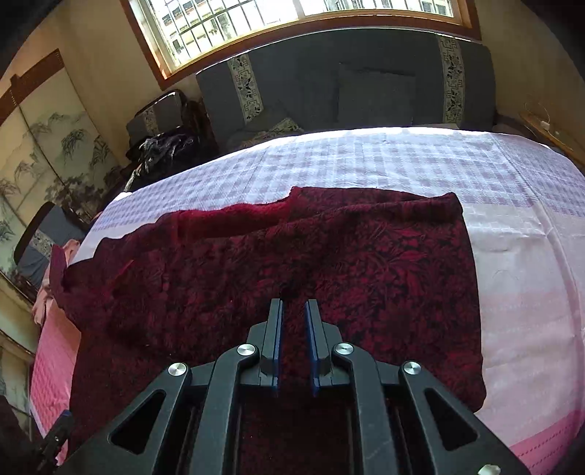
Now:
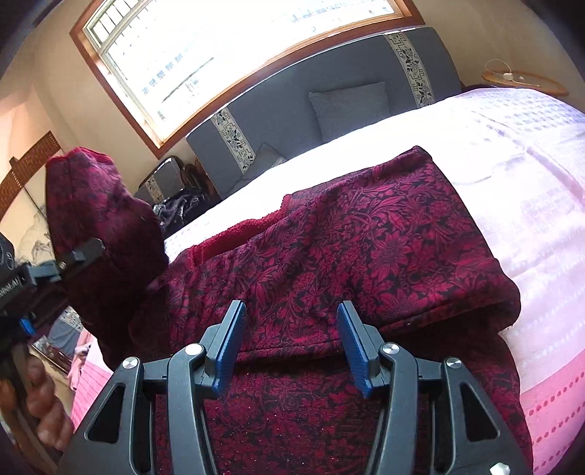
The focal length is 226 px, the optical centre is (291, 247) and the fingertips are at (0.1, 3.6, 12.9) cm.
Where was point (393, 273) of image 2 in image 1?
[395, 348]
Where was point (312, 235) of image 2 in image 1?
[319, 257]
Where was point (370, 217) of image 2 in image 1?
[387, 266]
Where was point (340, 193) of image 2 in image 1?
[360, 220]
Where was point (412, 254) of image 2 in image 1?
[416, 333]
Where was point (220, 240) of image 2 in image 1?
[211, 220]
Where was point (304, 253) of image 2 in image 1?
[306, 275]
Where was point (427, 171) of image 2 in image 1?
[454, 231]
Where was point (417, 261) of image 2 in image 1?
[417, 343]
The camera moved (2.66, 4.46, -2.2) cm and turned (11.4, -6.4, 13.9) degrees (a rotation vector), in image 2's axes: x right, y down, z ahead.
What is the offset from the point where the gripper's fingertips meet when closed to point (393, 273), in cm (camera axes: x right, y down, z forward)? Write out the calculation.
In image 1: (395, 348)
Lens distortion: too large to triangulate
Estimated depth ≈ 11.8 cm
Right of the camera ≈ 5.8 cm
Down from the camera ≈ 1.4 cm
Offset = (right, down, depth) - fingertips = (5.8, 1.4, 11.8) - (0.1, 3.6, 12.9) = (5.7, -2.2, -1.1) cm
Between the fingers? no
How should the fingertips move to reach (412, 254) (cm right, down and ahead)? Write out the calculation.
In image 1: (416, 333)
Lens distortion: too large to triangulate
Estimated depth ≈ 11.7 cm
Right of the camera ≈ 7.0 cm
Down from the camera ≈ 0.4 cm
Offset = (right, down, depth) - fingertips = (7.0, 0.4, 11.7) - (0.1, 3.6, 12.9) = (6.9, -3.2, -1.2) cm
Between the fingers? no
